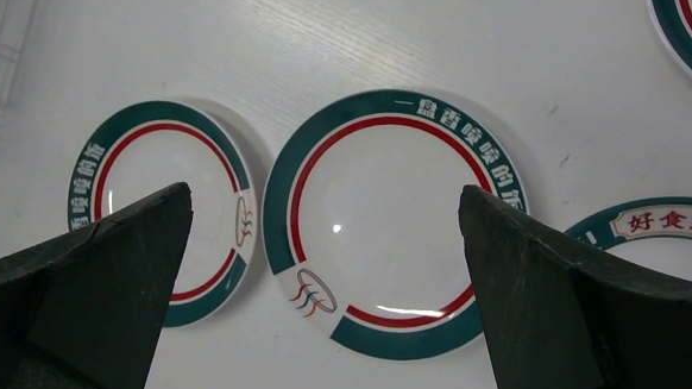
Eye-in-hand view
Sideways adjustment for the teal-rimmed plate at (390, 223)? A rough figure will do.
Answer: right: 0.04 m
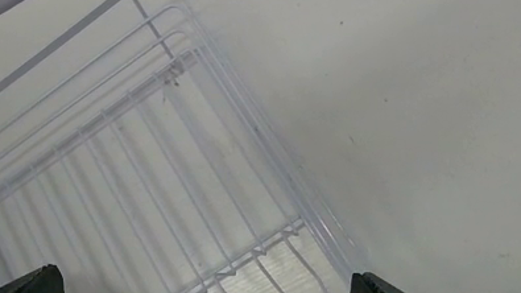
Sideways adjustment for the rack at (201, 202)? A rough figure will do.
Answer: left: 0.02 m
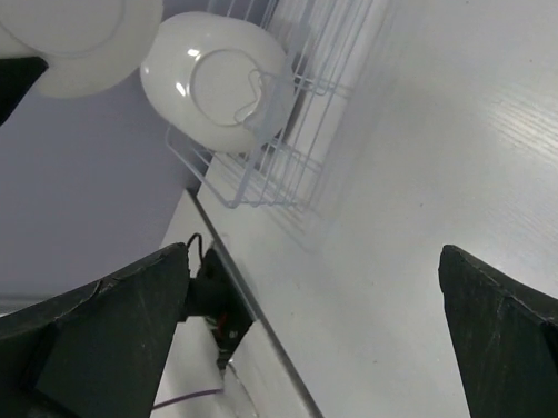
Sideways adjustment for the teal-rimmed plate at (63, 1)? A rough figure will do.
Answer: left: 0.23 m
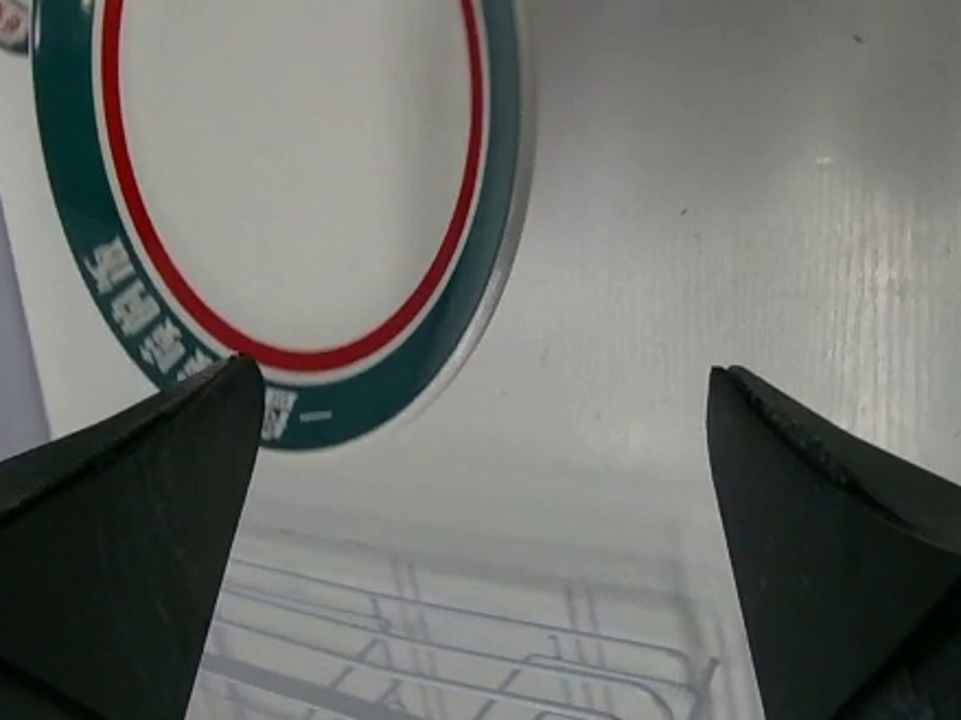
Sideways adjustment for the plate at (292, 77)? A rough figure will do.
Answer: left: 0.06 m
